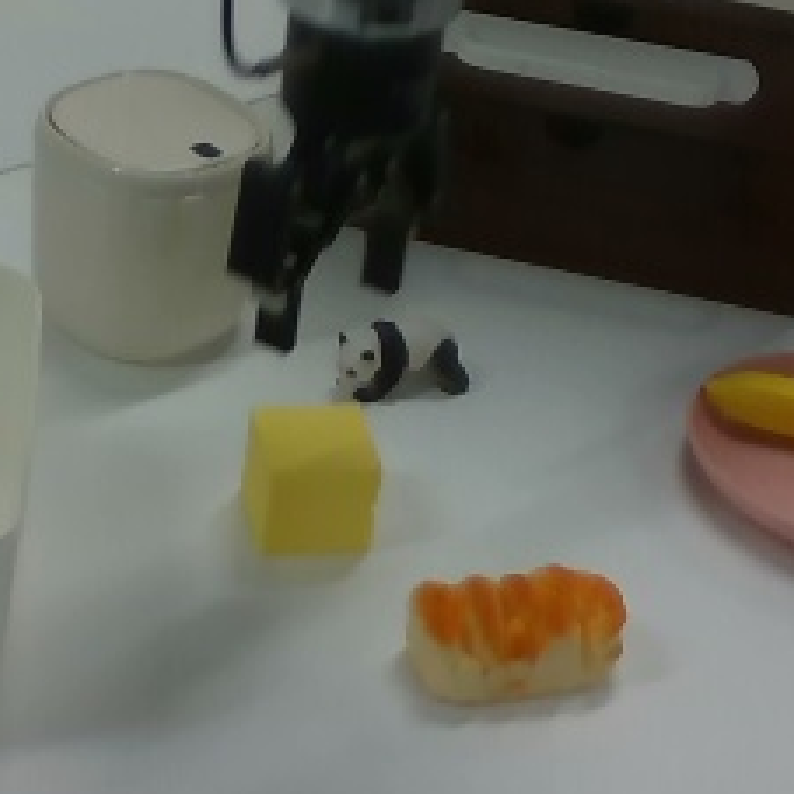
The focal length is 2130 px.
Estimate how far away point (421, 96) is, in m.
1.000
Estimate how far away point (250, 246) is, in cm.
101.8
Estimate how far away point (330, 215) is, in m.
1.020
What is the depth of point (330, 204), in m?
1.022
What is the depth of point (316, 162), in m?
1.007
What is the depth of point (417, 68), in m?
0.991
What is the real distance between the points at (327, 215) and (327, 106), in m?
0.055
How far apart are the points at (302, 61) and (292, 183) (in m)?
0.059
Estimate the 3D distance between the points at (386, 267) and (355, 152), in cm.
10.3
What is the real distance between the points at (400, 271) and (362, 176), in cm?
9.8
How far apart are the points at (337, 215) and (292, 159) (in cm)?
3.8
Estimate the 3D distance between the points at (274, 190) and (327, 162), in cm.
3.4
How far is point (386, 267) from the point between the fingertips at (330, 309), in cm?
4.4
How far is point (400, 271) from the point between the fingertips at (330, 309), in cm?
4.6
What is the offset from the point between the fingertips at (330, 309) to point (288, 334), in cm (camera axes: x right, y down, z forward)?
-2.4, 1.2, -4.2
